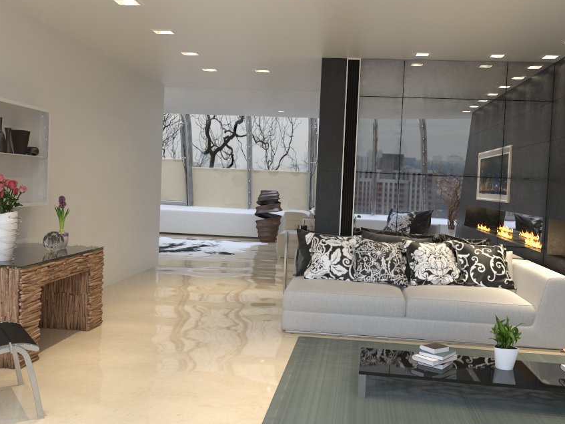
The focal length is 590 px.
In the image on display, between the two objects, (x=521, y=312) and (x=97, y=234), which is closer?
(x=521, y=312)

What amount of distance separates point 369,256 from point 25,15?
404cm

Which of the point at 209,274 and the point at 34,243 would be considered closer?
the point at 34,243

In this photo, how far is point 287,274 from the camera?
23.4ft

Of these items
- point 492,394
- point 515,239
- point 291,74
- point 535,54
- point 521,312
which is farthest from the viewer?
point 291,74

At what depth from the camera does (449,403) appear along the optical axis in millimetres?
3938

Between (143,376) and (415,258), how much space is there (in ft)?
10.2

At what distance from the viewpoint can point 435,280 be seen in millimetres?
5994

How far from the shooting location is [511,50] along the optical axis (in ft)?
20.0

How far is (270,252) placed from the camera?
12.0 m

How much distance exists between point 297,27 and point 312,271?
95.3 inches

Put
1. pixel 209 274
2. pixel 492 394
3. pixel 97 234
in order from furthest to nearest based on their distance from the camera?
1. pixel 209 274
2. pixel 97 234
3. pixel 492 394

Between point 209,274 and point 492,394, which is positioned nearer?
point 492,394

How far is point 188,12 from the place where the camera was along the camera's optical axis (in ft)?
17.2

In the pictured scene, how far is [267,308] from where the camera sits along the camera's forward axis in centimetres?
675

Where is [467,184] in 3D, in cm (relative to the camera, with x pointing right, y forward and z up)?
(211, 673, 31)

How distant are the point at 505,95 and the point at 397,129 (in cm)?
126

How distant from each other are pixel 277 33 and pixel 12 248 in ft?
10.3

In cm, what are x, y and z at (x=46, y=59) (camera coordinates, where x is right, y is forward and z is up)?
(-236, 592, 153)

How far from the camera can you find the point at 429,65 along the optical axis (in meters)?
6.72

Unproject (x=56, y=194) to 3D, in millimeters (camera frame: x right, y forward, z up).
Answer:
(-2382, 6258, 183)

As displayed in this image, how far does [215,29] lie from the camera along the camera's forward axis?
5.77 meters

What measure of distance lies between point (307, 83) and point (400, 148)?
7.81 feet
